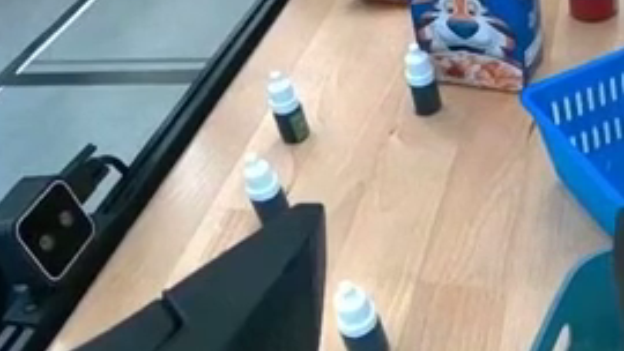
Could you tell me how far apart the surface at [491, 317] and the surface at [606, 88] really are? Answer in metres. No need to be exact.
about 0.14 m
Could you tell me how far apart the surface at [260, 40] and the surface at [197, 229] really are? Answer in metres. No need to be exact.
about 0.21 m
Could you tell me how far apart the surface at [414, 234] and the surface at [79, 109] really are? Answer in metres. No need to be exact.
about 2.04 m
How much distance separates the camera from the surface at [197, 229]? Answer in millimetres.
about 460 mm
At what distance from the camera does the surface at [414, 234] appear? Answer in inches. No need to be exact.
about 16 in
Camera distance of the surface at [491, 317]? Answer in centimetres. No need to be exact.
about 35 cm
